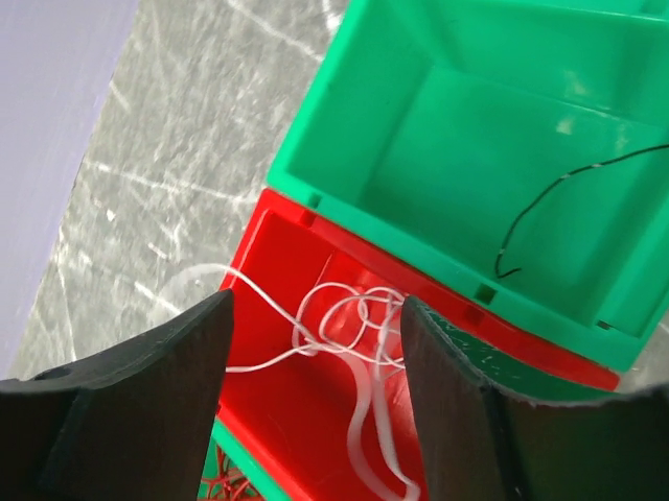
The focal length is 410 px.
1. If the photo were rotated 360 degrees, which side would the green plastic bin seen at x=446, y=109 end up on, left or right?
right
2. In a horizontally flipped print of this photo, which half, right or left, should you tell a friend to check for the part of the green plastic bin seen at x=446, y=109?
left
